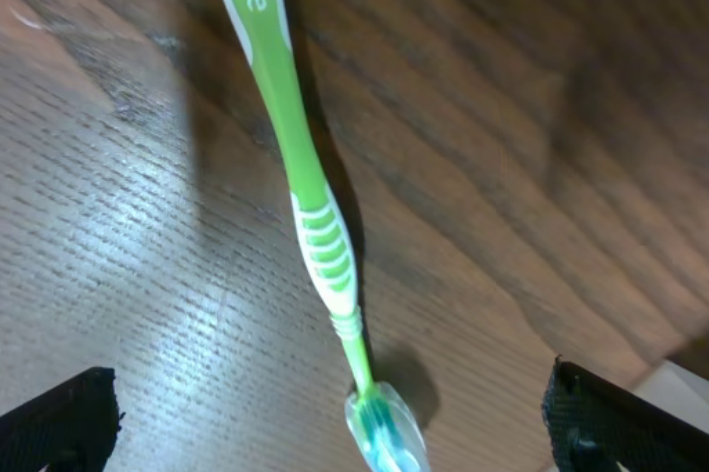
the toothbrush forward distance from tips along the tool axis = 28 mm
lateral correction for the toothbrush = right
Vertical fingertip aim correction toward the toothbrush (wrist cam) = down
